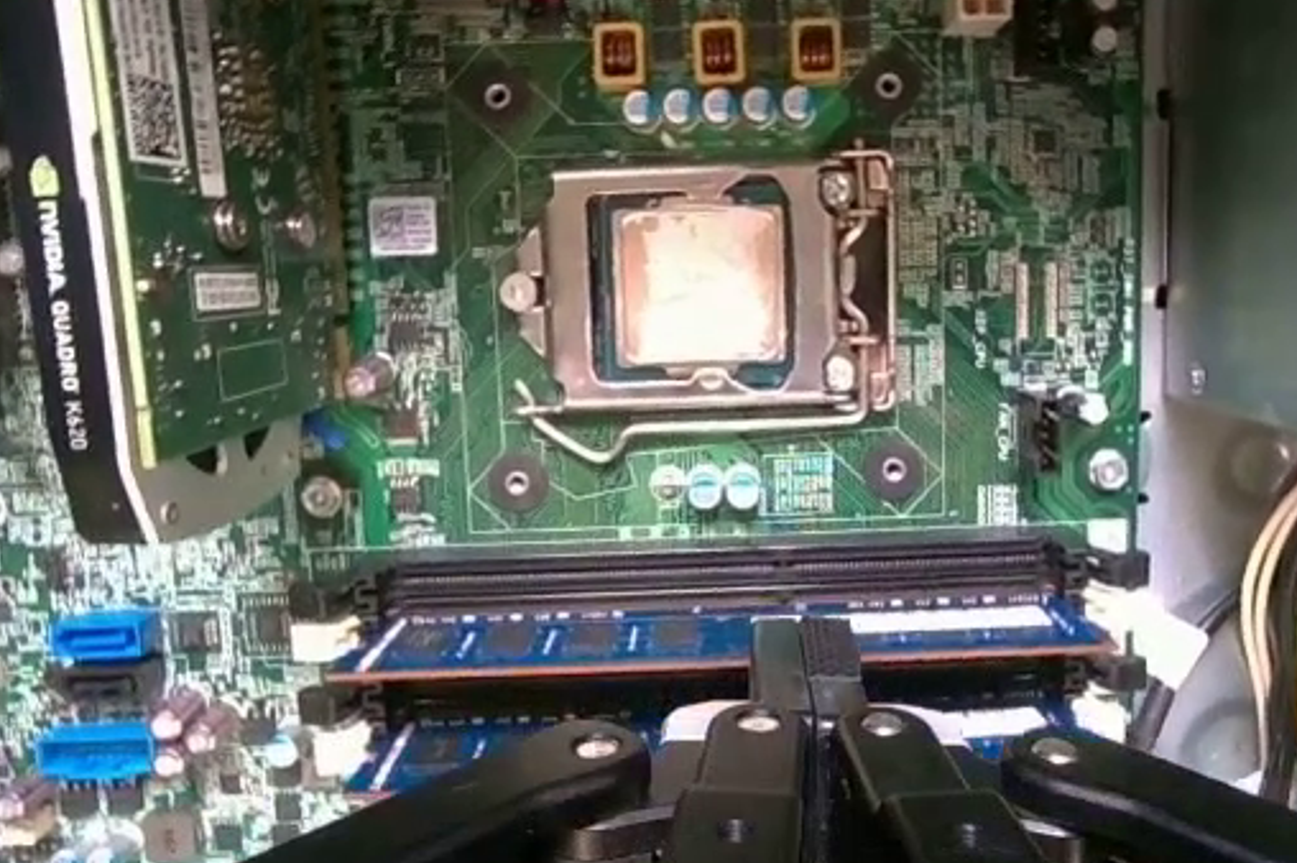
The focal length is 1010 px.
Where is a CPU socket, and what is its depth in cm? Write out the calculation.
Location: (721, 294)
Endpoints: (518, 321), (892, 296)
Apparent size = √((892 - 518)² + (321 - 296)²) = 375 px
Actual size ≈ 7.3 cm
Distance from the camera = focal length · actual size / apparent size = 1010 · 7.3 / 375 = 19.7 cm
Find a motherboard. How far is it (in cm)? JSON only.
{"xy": [601, 164], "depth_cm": 19.3}
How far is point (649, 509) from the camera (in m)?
0.20
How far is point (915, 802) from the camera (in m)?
0.10
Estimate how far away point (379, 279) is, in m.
0.20
